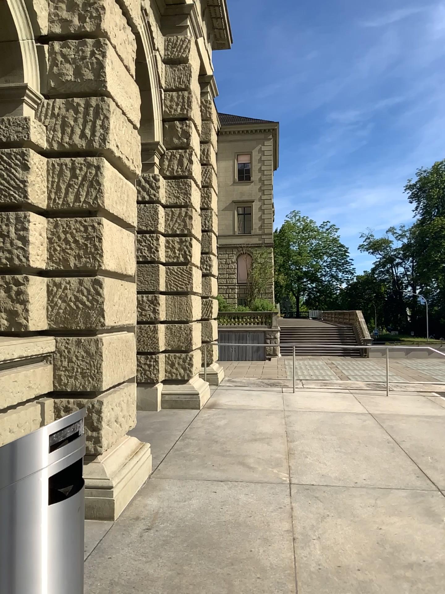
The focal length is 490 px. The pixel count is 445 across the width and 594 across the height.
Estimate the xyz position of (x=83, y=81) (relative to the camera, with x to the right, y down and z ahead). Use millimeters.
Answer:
(-1185, -1794, 4234)

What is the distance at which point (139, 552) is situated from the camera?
11.0 feet

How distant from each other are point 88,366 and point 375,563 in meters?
2.56

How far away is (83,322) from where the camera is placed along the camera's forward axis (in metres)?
4.17

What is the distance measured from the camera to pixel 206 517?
3.83m

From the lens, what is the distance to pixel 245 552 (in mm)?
3338

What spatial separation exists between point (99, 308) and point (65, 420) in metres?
2.08

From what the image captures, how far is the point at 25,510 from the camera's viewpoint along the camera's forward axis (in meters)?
1.66

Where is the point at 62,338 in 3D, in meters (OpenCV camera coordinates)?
(-1.33, 0.40, 4.12)

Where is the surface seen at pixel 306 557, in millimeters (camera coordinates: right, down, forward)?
(561, 1769, 3281)

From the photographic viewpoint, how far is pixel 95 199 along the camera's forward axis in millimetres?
4195

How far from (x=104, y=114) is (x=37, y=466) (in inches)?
130

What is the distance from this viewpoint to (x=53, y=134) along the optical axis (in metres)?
4.20

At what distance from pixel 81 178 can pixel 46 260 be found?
2.46 ft

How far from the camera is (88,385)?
4105mm

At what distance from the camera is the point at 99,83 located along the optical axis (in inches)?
166
